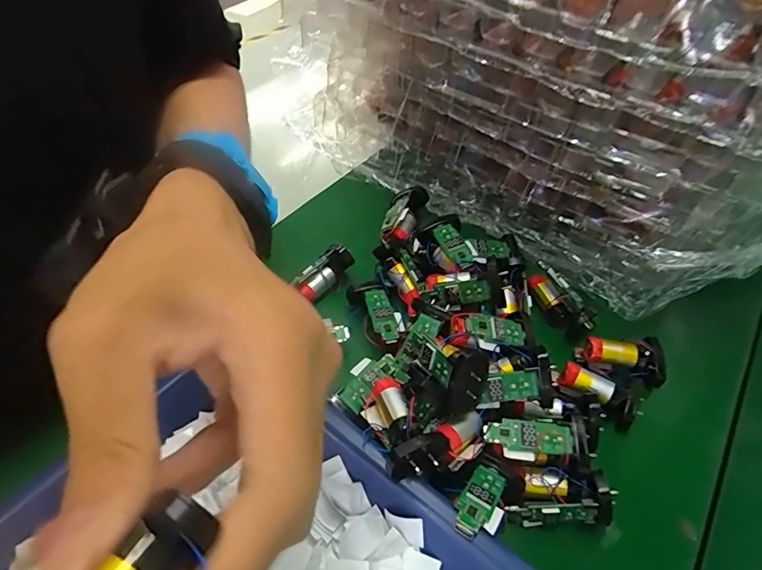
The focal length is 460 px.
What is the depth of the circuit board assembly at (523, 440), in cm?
23.6
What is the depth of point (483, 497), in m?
0.214
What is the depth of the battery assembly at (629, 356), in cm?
29.0
